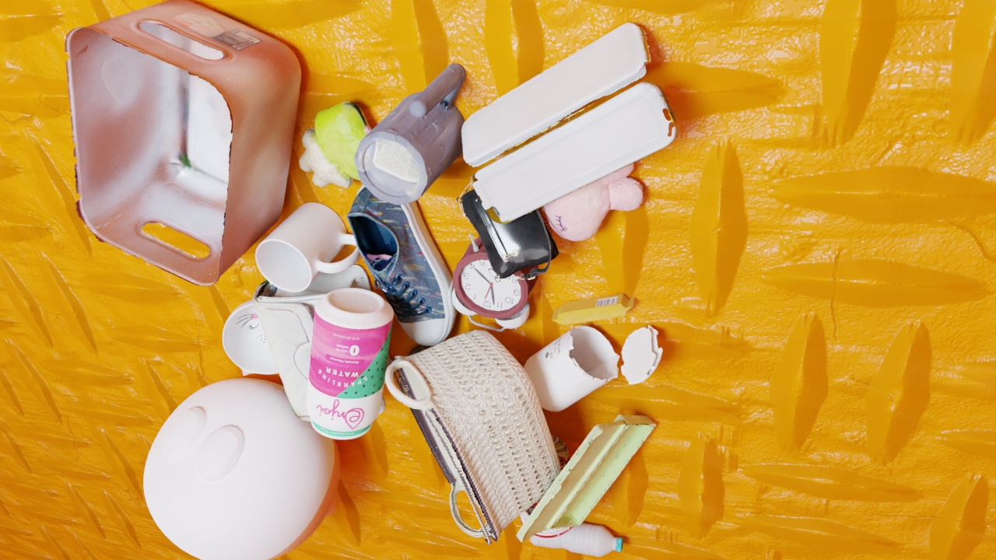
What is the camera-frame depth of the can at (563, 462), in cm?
98.7
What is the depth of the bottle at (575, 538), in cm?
106.6
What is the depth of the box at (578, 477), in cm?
89.0
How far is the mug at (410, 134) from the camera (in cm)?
72.0
